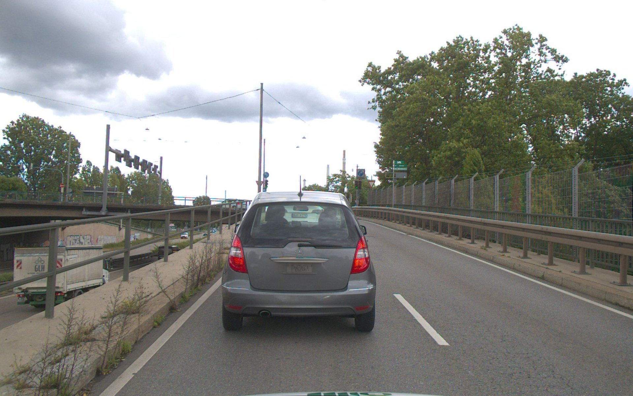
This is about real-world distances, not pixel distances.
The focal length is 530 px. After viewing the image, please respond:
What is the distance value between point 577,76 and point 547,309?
59881mm

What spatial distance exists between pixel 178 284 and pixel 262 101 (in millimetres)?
44315

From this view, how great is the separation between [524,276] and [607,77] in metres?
55.6

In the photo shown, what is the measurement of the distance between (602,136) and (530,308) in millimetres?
56927

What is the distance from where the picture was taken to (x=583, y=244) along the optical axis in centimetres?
1022

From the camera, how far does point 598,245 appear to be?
966 cm

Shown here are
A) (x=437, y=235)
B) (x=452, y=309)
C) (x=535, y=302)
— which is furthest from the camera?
(x=437, y=235)

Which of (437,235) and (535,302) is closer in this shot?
(535,302)

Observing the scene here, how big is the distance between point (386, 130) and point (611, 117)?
30.9m

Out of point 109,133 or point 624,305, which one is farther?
point 109,133

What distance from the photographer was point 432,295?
868 cm

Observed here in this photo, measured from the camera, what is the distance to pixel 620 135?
5425cm

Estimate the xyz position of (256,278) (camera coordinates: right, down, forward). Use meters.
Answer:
(-0.69, 0.84, 5.66)

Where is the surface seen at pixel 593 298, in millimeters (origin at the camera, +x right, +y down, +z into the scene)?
(4332, 1574, 8471)

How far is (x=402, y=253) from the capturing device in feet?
48.0

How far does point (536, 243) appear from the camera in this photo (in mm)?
14063

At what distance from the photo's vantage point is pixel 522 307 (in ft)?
25.3

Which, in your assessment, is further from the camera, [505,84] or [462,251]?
[505,84]

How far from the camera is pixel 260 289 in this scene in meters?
5.67

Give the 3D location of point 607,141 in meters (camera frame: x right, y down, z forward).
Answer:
(29.49, -5.24, 54.93)

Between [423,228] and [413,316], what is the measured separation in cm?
1697

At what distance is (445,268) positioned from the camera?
11.8 meters

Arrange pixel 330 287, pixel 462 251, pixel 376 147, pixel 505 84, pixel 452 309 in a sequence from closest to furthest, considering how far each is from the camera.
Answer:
pixel 330 287 → pixel 452 309 → pixel 462 251 → pixel 505 84 → pixel 376 147
